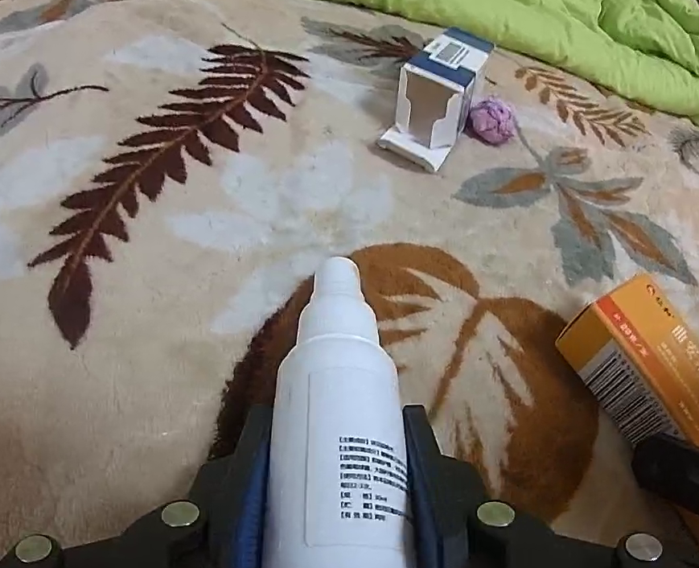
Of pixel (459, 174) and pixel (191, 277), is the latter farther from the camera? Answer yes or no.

no

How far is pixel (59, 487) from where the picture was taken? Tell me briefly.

Looks like 9.0 cm.

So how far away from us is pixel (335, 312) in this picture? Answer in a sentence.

That's 12.0 cm.

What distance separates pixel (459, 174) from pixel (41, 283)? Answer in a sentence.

I'd say 19.6 cm.

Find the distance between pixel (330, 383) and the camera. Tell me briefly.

Estimated at 10.1 cm.

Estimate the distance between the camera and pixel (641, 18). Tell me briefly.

Maybe 52.5 cm.

